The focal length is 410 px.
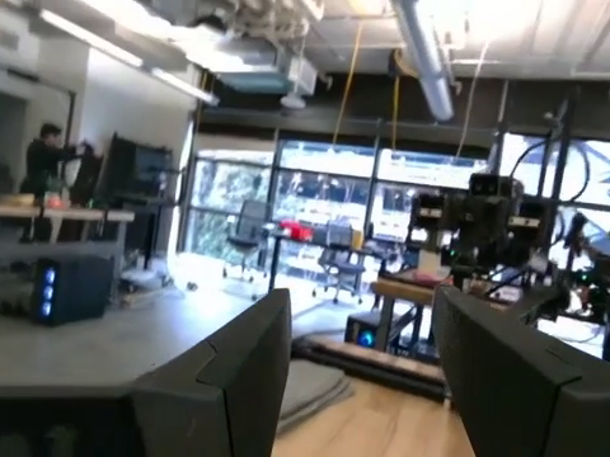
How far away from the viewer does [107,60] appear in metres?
4.443

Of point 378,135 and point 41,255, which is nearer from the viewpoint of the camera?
point 41,255

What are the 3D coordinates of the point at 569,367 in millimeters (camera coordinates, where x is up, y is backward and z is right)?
(-21, -61, 41)

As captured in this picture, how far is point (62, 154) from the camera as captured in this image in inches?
148.41

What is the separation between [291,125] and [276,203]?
104.4 cm

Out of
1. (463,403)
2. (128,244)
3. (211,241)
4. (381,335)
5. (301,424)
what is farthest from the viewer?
(211,241)

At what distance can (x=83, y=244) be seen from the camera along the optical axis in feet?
11.796

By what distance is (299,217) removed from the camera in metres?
5.122

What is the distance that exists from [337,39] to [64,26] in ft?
8.828

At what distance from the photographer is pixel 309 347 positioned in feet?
2.866

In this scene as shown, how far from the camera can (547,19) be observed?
11.875ft

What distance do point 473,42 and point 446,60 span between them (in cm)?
33.2

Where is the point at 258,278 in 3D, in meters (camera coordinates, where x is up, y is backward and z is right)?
(-0.632, -5.201, -0.577)

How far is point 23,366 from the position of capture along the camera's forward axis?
245.5 cm

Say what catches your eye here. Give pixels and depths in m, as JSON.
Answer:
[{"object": "person", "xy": [45, 150], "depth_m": 3.759}]

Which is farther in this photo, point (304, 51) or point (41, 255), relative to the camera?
point (304, 51)

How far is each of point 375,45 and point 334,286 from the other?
109.29 inches

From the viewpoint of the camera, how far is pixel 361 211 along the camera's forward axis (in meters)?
4.949
